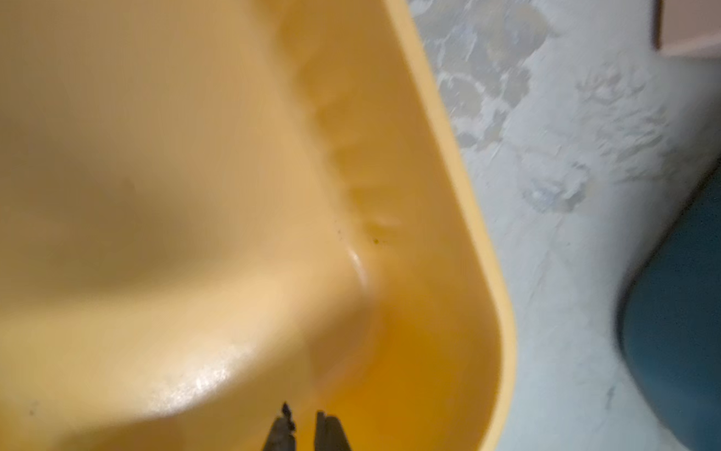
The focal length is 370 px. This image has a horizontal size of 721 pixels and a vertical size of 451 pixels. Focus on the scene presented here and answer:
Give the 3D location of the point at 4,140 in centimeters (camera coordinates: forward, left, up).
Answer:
(9.7, 10.7, 2.4)

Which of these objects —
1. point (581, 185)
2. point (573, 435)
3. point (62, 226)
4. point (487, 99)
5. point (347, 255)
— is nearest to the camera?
point (62, 226)

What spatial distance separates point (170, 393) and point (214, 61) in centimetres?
11.2

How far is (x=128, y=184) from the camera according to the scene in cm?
11.5

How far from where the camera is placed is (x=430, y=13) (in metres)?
0.159

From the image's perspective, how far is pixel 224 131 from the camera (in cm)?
12.7

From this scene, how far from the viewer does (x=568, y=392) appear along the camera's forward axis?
22.2 cm

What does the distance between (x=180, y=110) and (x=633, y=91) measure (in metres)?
0.227

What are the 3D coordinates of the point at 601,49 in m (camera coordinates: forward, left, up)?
(0.203, -0.118, 0.082)

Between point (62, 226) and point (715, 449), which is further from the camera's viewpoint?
point (715, 449)

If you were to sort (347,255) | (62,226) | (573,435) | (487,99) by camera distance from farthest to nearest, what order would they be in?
(573,435) → (487,99) → (347,255) → (62,226)

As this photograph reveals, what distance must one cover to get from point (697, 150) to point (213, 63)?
0.896ft

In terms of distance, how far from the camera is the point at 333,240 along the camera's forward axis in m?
0.148

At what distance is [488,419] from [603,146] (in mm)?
159

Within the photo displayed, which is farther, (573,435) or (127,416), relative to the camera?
(573,435)

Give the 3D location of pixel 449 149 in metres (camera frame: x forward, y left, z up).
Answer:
(0.102, -0.023, 0.019)

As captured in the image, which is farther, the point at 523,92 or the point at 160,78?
the point at 523,92

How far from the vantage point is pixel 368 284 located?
0.512 ft

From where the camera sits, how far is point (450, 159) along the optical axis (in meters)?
0.103

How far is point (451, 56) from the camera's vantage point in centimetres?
16.6

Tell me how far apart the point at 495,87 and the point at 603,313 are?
0.138 metres

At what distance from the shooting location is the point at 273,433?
0.084 m

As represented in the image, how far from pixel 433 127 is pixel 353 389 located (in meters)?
0.104
